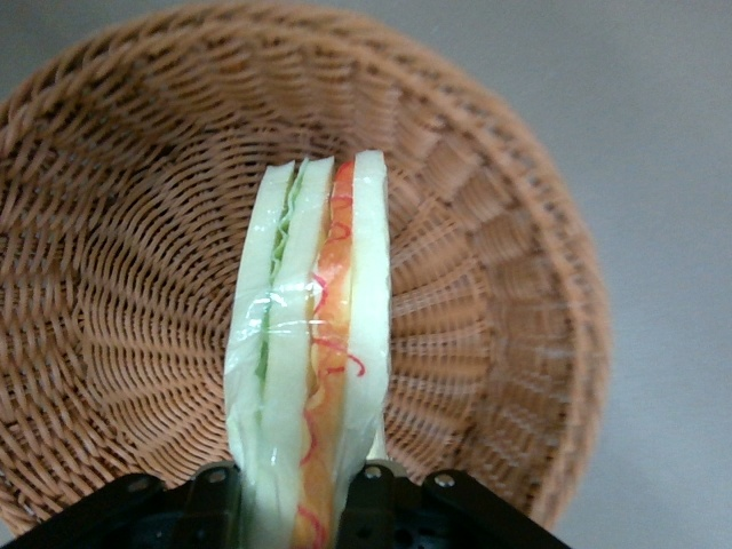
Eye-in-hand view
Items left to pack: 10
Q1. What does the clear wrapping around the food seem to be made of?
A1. Thin transparent plastic

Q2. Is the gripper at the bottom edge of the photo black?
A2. Yes, the gripper is black.

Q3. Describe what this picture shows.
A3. A black gripper holds a wrapped sandwich over a round brown woven basket on a plain grey surface.

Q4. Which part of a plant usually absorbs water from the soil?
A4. The roots

Q5. Tell me: the point at 126,247 or the sandwich @ 311,356, which is nearer the camera?
A5. the sandwich @ 311,356

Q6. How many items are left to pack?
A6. There are 10 items left to pack.

Q7. The point at 265,70 is how far from the camera in centimetres?
A7. approx. 17.9 cm

Q8. Report the depth value at the point at 476,275. Answer in centimetres.
A8. approx. 21.7 cm

